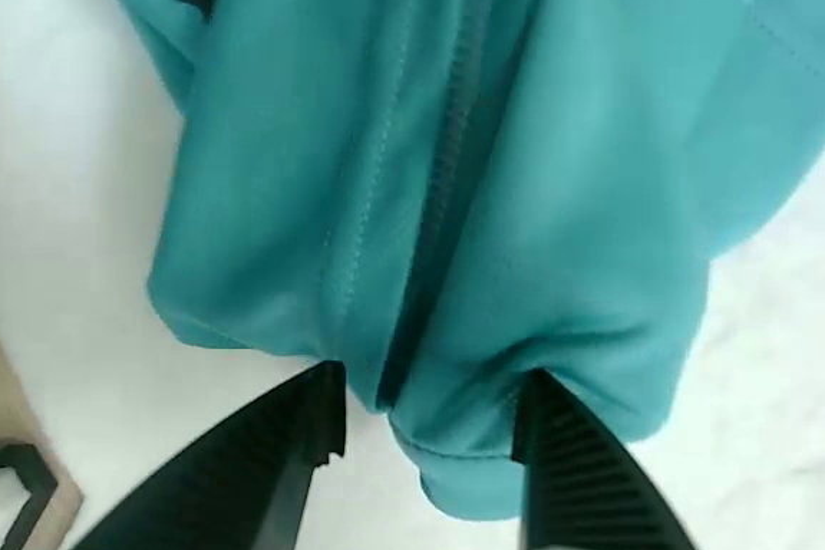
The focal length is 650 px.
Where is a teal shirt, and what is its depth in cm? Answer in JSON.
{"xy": [469, 168], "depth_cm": 14.3}
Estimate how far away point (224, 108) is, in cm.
14.8
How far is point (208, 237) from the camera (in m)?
0.151
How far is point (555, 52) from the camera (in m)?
0.134
